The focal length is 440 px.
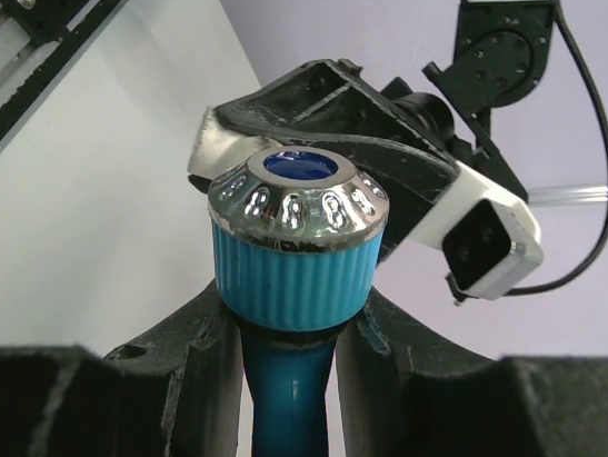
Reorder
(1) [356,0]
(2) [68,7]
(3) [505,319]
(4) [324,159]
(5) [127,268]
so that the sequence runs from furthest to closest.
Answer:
1. (3) [505,319]
2. (1) [356,0]
3. (5) [127,268]
4. (2) [68,7]
5. (4) [324,159]

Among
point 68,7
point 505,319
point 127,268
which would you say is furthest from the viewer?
point 505,319

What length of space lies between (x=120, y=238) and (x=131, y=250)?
0.021 m

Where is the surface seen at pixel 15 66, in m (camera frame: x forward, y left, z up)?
(0.358, 0.245, 0.138)

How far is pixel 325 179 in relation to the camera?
0.085 metres

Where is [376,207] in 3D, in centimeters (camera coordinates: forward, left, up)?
(8.8, -1.5, 0.4)

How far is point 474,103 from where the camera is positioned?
288 mm

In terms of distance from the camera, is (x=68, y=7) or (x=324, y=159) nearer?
(x=324, y=159)

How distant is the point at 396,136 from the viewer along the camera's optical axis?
231mm

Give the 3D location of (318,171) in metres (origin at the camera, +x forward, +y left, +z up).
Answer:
(0.089, -0.003, 0.012)

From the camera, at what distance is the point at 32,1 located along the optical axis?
1.180ft

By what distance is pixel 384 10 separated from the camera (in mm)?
704

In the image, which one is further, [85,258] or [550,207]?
[550,207]

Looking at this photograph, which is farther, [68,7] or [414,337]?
[68,7]

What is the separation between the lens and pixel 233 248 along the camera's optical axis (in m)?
0.083

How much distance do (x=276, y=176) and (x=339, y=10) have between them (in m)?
0.727

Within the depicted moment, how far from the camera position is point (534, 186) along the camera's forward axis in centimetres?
95.2

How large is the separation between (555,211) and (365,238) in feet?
3.276

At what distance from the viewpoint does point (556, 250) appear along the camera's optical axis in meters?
0.918

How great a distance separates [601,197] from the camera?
906mm

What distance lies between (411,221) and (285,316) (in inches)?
6.90

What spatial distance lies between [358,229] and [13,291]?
0.367 m
